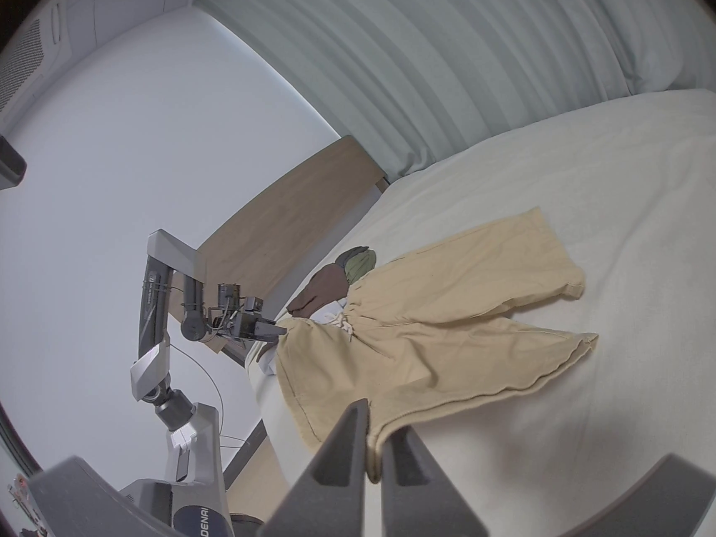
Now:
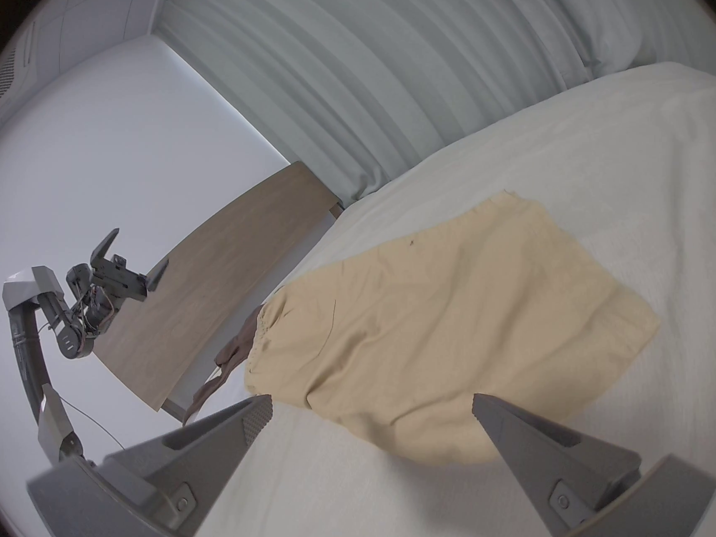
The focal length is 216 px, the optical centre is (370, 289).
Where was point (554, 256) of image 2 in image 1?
[547, 253]
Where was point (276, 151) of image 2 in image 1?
[327, 124]
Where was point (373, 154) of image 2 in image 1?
[422, 136]
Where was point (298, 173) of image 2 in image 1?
[349, 146]
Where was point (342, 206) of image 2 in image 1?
[388, 181]
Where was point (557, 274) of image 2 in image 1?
[545, 262]
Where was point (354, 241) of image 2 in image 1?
[410, 218]
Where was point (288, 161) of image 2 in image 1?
[339, 135]
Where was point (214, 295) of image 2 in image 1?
[274, 254]
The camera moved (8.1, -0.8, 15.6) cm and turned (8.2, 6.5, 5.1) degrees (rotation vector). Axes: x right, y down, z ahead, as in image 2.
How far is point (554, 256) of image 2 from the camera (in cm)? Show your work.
Same point in image 1: (547, 253)
Lens distortion: too large to triangulate
Depth ≈ 12.7 cm
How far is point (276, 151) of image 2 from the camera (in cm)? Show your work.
Same point in image 1: (327, 124)
Lens distortion: too large to triangulate
Depth ≈ 122.9 cm
